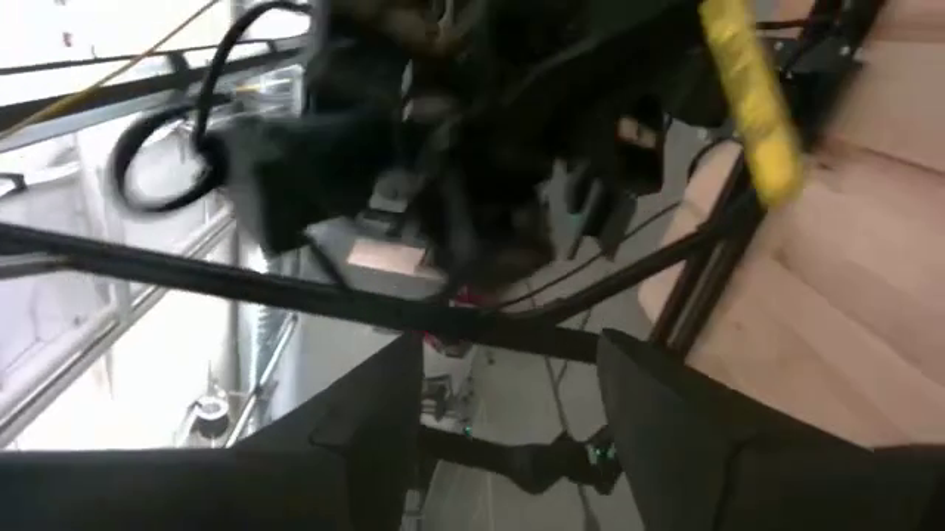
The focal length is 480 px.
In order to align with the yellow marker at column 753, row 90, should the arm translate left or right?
Confirmed: right.
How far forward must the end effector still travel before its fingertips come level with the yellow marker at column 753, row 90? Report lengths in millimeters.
Approximately 31 millimeters.
